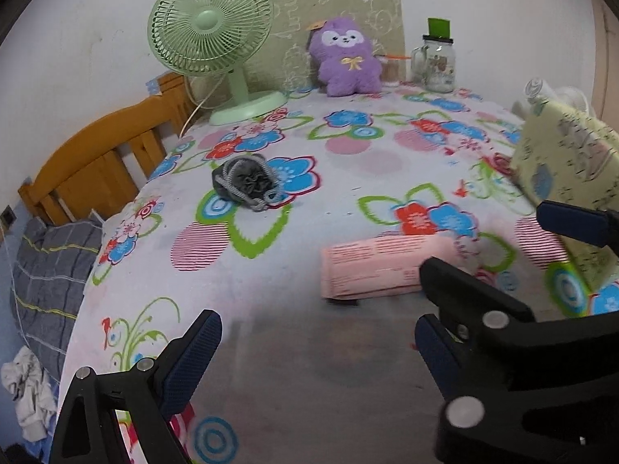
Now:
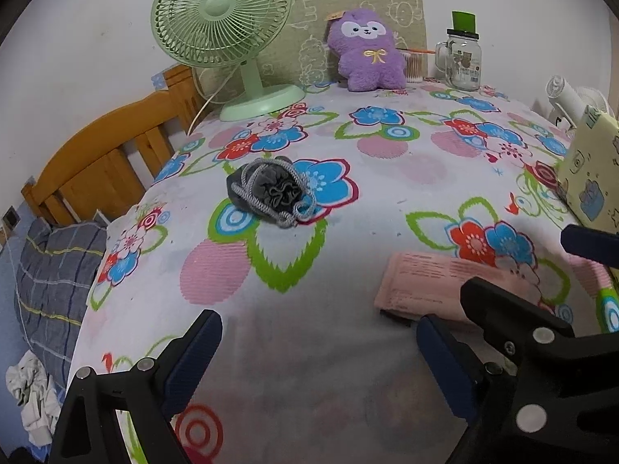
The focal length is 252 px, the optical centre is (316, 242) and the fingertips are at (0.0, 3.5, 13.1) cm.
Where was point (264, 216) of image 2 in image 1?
[241, 202]
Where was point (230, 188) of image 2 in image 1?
[214, 179]
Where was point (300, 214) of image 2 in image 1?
[270, 200]
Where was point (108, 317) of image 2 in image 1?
[107, 290]
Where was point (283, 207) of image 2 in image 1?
[256, 193]
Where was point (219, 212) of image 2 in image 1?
[205, 201]
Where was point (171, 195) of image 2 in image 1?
[164, 189]
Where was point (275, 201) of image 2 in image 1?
[249, 189]
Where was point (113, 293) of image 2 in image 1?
[113, 270]
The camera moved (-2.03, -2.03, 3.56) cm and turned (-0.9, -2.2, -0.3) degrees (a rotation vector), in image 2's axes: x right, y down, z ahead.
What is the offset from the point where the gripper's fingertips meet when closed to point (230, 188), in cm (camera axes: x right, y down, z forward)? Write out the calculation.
In image 1: (214, 179)
Lens distortion: too large to triangulate
Depth ≈ 18.0 cm
Right of the camera ≈ -6.5 cm
Down from the camera ≈ -4.1 cm
From the fingertips = (right, down, depth) - fingertips = (-6.5, -4.1, 18.0) - (0.0, 3.5, 13.1) = (-6.5, -7.6, 4.9) cm
If I closed now, would that point be between the fingertips? no
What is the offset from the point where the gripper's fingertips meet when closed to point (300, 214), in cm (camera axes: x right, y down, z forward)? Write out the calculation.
In image 1: (270, 200)
Lens distortion: too large to triangulate
Depth ≈ 17.6 cm
Right of the camera = (x - centre x) × depth / focal length = (300 - 316) × 17.6 / 252 = -1.1 cm
Down from the camera = (y - centre y) × depth / focal length = (214 - 242) × 17.6 / 252 = -2.0 cm
From the fingertips = (right, down, depth) - fingertips = (-1.1, -2.0, 17.6) - (0.0, 3.5, 13.1) = (-1.1, -5.5, 4.5) cm
If I closed now, would that point be between the fingertips? no
